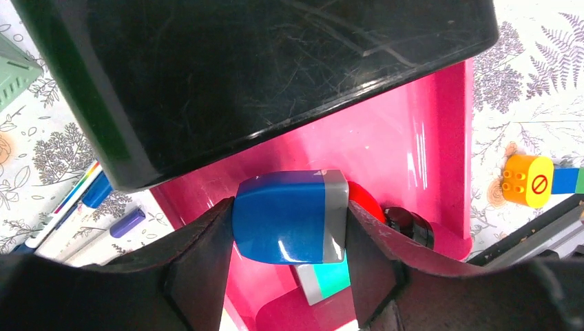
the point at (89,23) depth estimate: 3.8 in
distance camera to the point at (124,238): 10.9 in
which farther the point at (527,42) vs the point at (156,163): The point at (527,42)
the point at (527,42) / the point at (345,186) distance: 15.0 in
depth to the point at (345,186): 5.0 in
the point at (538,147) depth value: 15.1 in
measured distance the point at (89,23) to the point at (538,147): 19.0 in
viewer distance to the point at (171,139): 4.1 in
